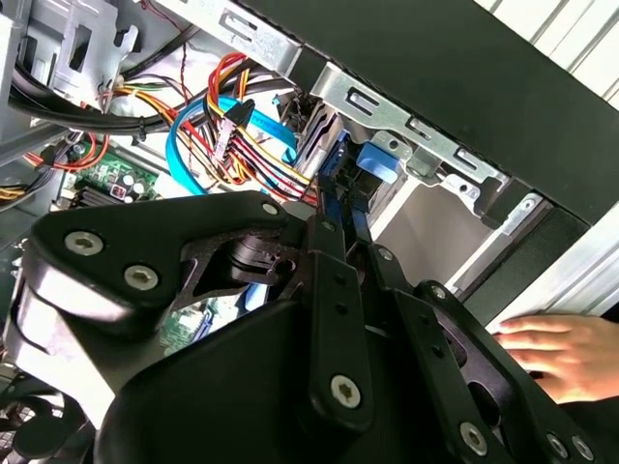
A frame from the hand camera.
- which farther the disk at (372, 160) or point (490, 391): the disk at (372, 160)
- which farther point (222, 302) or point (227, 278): point (222, 302)
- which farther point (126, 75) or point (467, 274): point (126, 75)
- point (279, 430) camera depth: 6 cm
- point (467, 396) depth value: 8 cm
